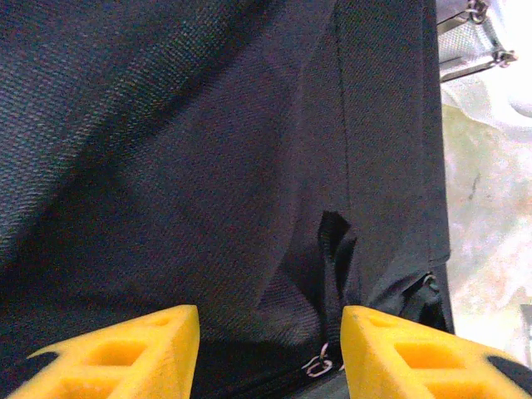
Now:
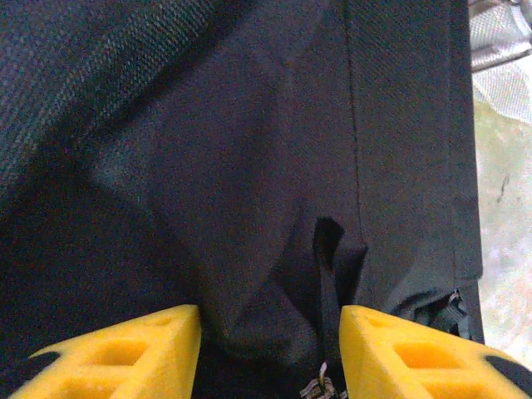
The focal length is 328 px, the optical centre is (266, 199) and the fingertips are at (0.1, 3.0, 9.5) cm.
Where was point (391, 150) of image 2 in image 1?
[376, 147]
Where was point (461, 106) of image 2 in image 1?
[434, 111]
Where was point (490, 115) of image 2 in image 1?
[461, 120]
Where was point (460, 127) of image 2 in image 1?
[431, 127]
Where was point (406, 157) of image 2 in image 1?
[388, 154]
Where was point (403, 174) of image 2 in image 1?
[385, 169]
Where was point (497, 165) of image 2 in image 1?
[469, 165]
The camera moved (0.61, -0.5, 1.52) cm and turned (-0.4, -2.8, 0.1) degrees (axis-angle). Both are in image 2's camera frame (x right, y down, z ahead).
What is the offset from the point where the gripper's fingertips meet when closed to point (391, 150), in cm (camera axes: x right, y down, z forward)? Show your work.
Match in image 1: (376, 147)
Lens distortion: small
Corrected for the turn = (376, 147) rotated by (0.4, 2.8, -0.1) degrees = (394, 143)
Disparity in y = 143 - 150 = -7 px, too small to triangulate
Estimated depth ≈ 13.5 cm
Right of the camera = (x - centre x) × depth / focal length = (391 - 266) × 13.5 / 328 = 5.1 cm
Down from the camera = (y - centre y) × depth / focal length = (150 - 199) × 13.5 / 328 = -2.0 cm
From the fingertips = (right, down, depth) - fingertips = (5.1, -2.0, 13.5) - (0.1, 3.0, 9.5) = (5.0, -5.0, 4.0) cm
Would the fingertips close on that exact spot? no
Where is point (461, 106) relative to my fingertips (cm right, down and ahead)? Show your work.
Match in image 1: (434, 111)
Lens distortion: small
Corrected for the turn = (434, 111) rotated by (0.4, 2.8, -0.1) degrees = (455, 106)
Disparity in x = 455 - 461 = -6 px, too small to triangulate
Estimated depth ≈ 15.1 cm
Right of the camera = (x - centre x) × depth / focal length = (461 - 266) × 15.1 / 328 = 9.0 cm
Down from the camera = (y - centre y) × depth / focal length = (106 - 199) × 15.1 / 328 = -4.3 cm
From the fingertips = (right, down, depth) - fingertips = (9.0, -4.3, 15.1) - (0.1, 3.0, 9.5) = (8.9, -7.3, 5.6) cm
Would the fingertips close on that exact spot? no
